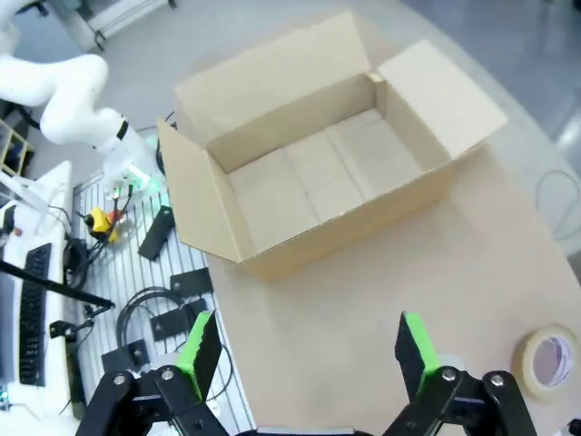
**ok so the point at [28, 331] and the point at [498, 369], which one is further away from the camera in this shot**
The point at [28, 331].

**ok so the point at [379, 252] and the point at [34, 198], which one is further away from the camera in this shot**
The point at [34, 198].

**ok so the point at [155, 94] and the point at [24, 89], which one is further away from the camera in this shot**
The point at [155, 94].

**Guess how far the point at [517, 252] is from the lens. Use centimeters.**
46.5 centimetres.

**Find the distance between the point at [379, 252] and the point at [517, 252]. Use centimeters.**
24.7 centimetres.

